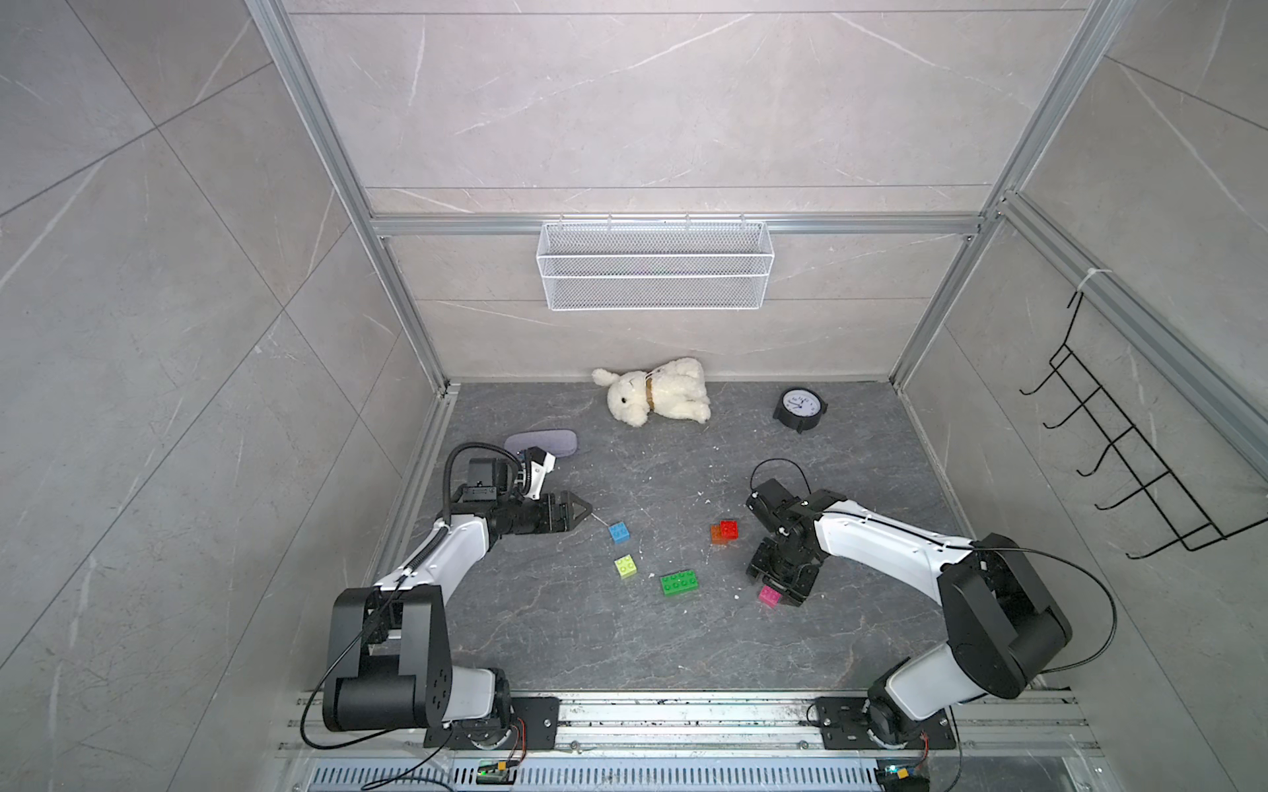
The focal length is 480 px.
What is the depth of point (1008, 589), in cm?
49.4
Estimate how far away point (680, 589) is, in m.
0.881
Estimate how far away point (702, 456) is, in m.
1.082
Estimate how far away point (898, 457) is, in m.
1.088
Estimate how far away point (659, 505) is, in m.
1.001
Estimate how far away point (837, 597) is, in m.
0.882
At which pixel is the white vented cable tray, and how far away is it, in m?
(332, 774), 0.717 m
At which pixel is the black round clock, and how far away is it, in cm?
(799, 409), 113.2 cm
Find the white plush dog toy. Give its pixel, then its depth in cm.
(675, 386), 107.7 cm
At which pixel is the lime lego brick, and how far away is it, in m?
(626, 565), 0.901 m
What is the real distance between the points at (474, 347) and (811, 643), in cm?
98.5
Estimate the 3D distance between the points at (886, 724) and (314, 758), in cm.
84.1
